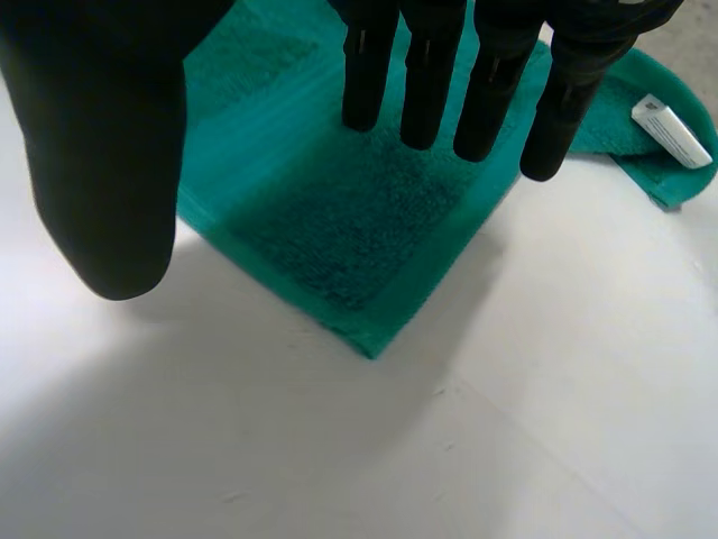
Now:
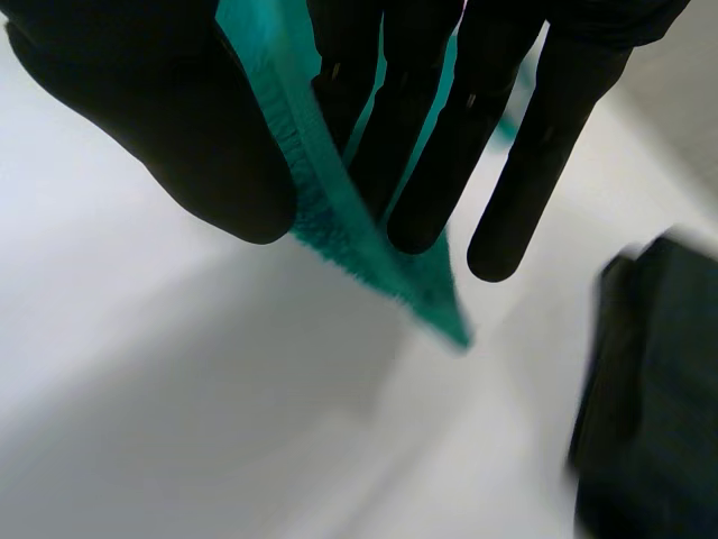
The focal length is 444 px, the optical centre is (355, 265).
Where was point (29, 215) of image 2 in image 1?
[62, 404]
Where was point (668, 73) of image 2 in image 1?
[699, 45]
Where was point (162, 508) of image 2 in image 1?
out of view
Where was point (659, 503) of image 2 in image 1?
out of view
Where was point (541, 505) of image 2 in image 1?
out of view
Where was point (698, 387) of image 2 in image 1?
out of view
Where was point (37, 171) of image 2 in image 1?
[62, 323]
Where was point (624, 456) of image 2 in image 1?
out of view
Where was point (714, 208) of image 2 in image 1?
out of view
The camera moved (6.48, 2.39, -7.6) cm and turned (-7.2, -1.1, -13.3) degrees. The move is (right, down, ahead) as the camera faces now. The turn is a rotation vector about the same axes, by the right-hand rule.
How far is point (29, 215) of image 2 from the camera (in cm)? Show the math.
In image 1: (62, 404)
Lens distortion: small
Corrected for the turn = (62, 404) rotated by (7.2, 1.1, 13.3) degrees = (63, 277)
Parallax in y = 277 − 215 = 62 px
Pixels from centre = 277 − 265 = 12 px
Depth = (focal length × move down − pixels from centre × move ahead) / parallax = (444 × 2.39 − 12 × (-7.6)) / 62 = (1061.16 − (-91.2)) / 62 = 1152.36 / 62 = 18.6 cm
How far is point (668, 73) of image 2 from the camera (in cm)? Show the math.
In image 1: (699, 45)
Lens distortion: small
Corrected for the turn = (699, 45) rotated by (7.2, 1.1, 13.3) degrees = (787, 63)
Parallax in x = 787 − 668 = 119 px
Pixels from centre = 787 − 355 = 432 px
Depth = (focal length × move right − pixels from centre × move ahead) / parallax = (444 × 6.48 − 432 × (-7.6)) / 119 = (2877.12 − (-3283.2)) / 119 = 6160.32 / 119 = 51.8 cm
